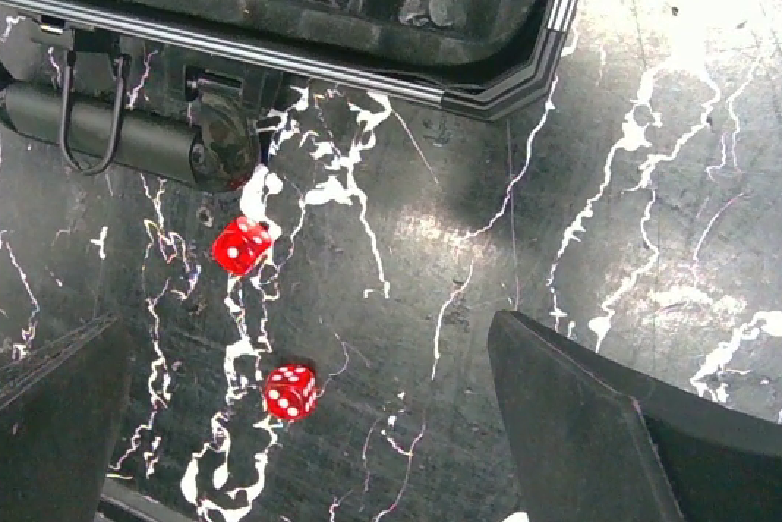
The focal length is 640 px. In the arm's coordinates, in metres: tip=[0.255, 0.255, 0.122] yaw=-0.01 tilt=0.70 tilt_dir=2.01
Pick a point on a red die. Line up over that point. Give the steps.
Red die: pixel (242, 242)
Going straight down, the gripper lands at: (390, 219)
Offset right in the image ≈ -0.057 m
Offset up in the image ≈ -0.011 m
Image right, in the arm's axes = (cos(yaw), sin(yaw)) = (cos(-0.01), sin(-0.01)) = (1.000, -0.010)
Image up, in the arm's axes = (-sin(yaw), cos(yaw)) = (0.010, 1.000)
Move = offset right · image right + offset up · image up = -0.057 · (1.000, -0.010) + (-0.011) · (0.010, 1.000) = (-0.057, -0.010) m
Goal = tip + move = (0.255, 0.255) + (-0.057, -0.010) = (0.198, 0.245) m
Distance to move = √((-0.057)² + (-0.010)²) = 0.058 m
Lined up before moving (within 0.02 m)? 0.058 ≥ 0.02, so no
